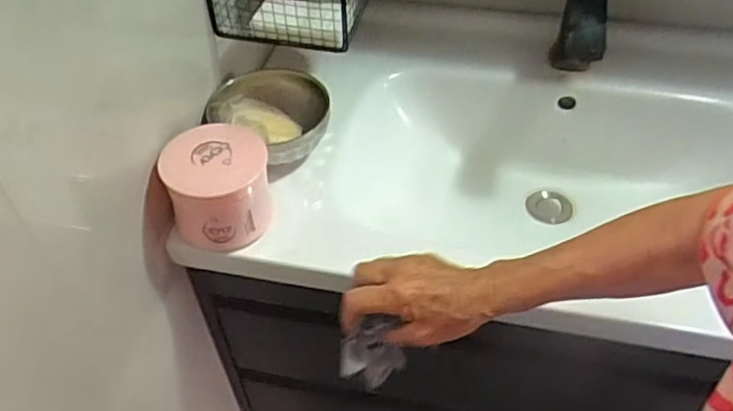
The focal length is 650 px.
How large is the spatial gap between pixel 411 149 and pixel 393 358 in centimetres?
37.3

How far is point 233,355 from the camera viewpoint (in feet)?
2.79

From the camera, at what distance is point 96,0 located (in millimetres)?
707

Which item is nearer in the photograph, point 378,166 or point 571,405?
point 571,405

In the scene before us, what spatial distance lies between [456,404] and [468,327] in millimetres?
330

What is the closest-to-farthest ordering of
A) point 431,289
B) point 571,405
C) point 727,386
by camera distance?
point 727,386 < point 431,289 < point 571,405

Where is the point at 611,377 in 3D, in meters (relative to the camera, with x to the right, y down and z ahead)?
(0.263, 0.185, 0.698)

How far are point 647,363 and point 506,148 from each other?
12.82 inches

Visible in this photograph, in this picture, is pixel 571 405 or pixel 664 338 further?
pixel 571 405

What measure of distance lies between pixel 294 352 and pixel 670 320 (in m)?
0.44

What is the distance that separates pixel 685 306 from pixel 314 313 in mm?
374

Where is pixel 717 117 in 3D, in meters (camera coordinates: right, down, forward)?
(0.478, -0.120, 0.886)

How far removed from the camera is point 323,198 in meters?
0.79

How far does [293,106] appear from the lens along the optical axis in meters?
0.75

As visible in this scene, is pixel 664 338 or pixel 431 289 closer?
pixel 431 289

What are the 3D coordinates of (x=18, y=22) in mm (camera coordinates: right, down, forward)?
(-394, -207, 736)

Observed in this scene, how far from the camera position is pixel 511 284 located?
1.641 feet

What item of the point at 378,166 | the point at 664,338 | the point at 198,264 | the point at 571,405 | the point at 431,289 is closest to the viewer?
the point at 431,289

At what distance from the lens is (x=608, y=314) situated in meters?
0.59

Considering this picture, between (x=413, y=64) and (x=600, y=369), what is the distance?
1.428ft

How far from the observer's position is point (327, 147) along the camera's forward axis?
0.75 metres

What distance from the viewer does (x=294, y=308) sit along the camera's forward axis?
73.3 cm

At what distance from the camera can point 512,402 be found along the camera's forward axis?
77.6cm
